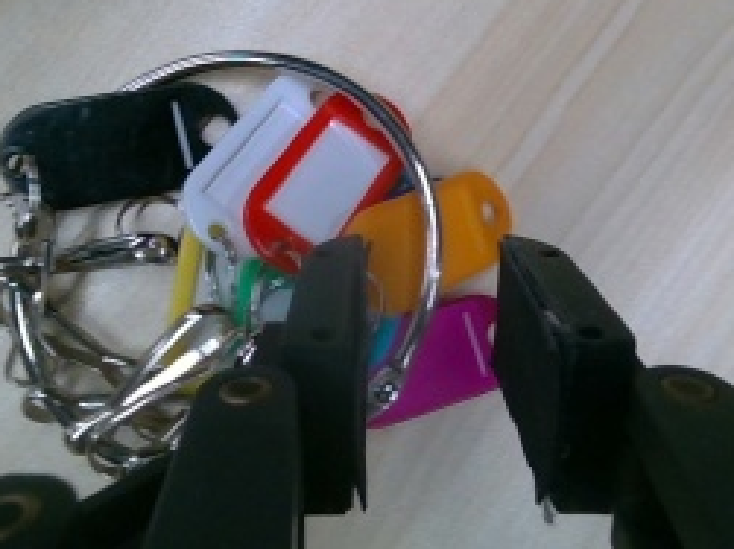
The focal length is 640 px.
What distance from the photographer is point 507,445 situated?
0.498ft

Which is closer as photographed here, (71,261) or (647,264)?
(71,261)

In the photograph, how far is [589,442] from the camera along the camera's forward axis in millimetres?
78

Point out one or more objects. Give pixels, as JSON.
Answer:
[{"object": "metal ring", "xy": [416, 173]}]

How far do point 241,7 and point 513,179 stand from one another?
7.3cm

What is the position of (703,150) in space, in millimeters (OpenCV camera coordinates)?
(84, -31, 155)

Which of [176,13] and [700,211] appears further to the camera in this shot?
[700,211]

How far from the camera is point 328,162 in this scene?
133 mm

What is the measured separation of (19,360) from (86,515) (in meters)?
0.09

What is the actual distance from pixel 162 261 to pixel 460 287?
0.219 ft

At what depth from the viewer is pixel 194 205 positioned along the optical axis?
130 millimetres

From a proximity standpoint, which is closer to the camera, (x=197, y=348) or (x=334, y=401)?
(x=334, y=401)

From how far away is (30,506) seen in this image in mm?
57

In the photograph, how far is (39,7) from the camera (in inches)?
5.17

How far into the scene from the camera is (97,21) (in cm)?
13.3

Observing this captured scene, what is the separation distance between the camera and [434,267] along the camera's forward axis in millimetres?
131

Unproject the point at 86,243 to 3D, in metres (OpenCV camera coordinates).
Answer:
(-0.060, -0.007, 0.135)
